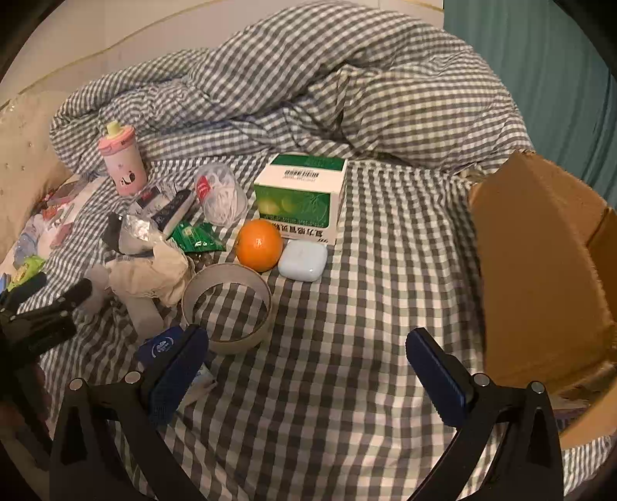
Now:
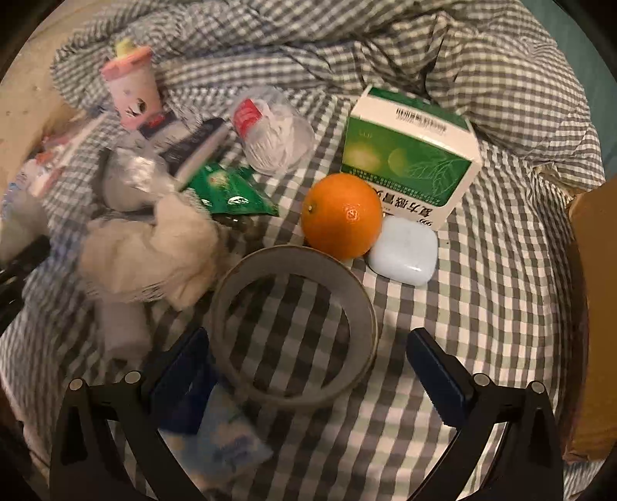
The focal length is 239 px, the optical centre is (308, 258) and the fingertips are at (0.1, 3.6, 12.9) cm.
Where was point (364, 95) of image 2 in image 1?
[266, 166]
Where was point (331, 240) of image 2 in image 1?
[249, 259]
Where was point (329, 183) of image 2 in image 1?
[246, 227]
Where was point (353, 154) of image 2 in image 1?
[263, 205]
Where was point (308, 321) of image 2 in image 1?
[241, 307]
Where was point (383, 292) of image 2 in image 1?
[289, 288]
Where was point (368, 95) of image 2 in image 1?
[270, 165]
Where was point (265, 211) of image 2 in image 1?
[216, 249]
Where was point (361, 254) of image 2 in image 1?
[271, 266]
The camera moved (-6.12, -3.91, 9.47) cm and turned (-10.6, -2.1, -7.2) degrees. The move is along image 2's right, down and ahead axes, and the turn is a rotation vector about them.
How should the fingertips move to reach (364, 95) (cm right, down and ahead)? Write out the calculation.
Same point in image 1: (266, 166)
Lens distortion: too large to triangulate
Estimated depth ≈ 13.8 cm
Right of the camera ≈ 4.0 cm
Down from the camera ≈ -11.6 cm
From the fingertips = (right, down, depth) - fingertips = (4.0, -11.6, 13.8) - (0.1, 3.6, 12.9) = (3.9, -15.2, 0.9) cm
Between the fingers? no
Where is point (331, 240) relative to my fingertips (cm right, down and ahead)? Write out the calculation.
Same point in image 1: (249, 259)
Lens distortion: small
Corrected for the turn = (249, 259) rotated by (10.6, 2.1, 7.2) degrees = (260, 208)
Shift in x = 260 - 331 = -71 px
Pixels from centre = 260 - 308 = -48 px
Depth = (focal length * move right - pixels from centre * move ahead) / shift = (239 * (-6.12) - (-48) * 9.47) / (-71) = (-1462.68 - (-454.56)) / (-71) = -1008.12 / (-71) = 14.2 cm
Right of the camera = (x - centre x) * depth / focal length = (331 - 308) * 14.2 / 239 = 1.4 cm
Down from the camera = (y - centre y) * depth / focal length = (240 - 258) * 14.2 / 239 = -1.1 cm
From the fingertips = (right, down, depth) - fingertips = (1.4, -1.1, 14.2) - (0.1, 3.6, 12.9) = (1.3, -4.7, 1.3) cm
Between the fingers? no
